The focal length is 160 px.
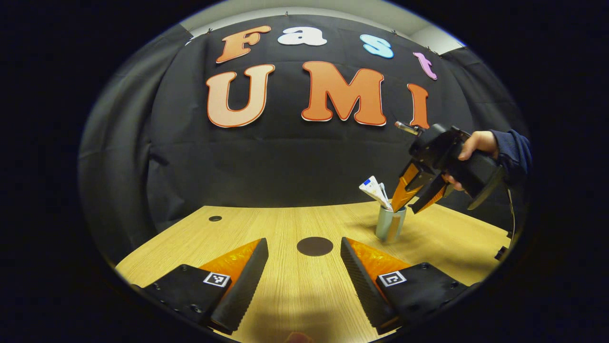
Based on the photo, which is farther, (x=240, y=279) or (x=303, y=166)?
(x=303, y=166)

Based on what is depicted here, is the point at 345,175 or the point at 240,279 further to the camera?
the point at 345,175

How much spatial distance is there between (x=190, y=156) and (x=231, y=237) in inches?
19.32

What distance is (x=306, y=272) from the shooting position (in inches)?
10.63

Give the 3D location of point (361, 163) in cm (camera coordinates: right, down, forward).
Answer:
(25.7, -6.1, 64.4)

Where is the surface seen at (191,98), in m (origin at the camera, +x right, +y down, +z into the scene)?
(-0.559, -0.430, 0.507)

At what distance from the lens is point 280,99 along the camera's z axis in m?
0.549

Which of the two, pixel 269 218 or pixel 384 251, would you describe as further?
pixel 269 218

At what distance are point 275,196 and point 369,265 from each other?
0.597 metres

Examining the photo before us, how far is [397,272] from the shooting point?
6.5 cm

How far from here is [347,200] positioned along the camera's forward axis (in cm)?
69.1

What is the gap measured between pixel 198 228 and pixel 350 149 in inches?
27.78

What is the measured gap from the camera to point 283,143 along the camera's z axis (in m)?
0.600

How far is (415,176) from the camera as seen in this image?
0.224 metres

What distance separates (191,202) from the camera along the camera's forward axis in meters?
0.629

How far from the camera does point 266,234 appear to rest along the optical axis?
44.1cm

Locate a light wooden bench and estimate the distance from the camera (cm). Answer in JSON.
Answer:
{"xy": [290, 285], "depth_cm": 22.6}

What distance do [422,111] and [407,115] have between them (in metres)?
0.133
